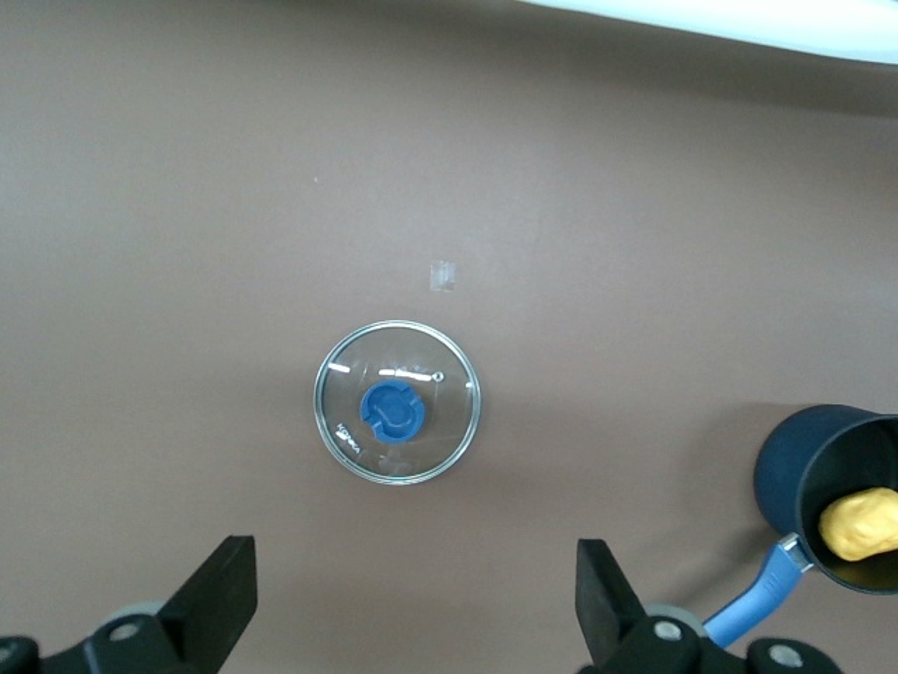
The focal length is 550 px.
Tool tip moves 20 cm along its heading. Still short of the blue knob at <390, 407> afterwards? Yes.
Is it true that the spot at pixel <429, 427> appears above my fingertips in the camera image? Yes.
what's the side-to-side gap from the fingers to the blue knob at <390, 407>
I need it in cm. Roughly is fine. It's 5 cm left.
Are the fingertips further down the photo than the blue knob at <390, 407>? Yes.
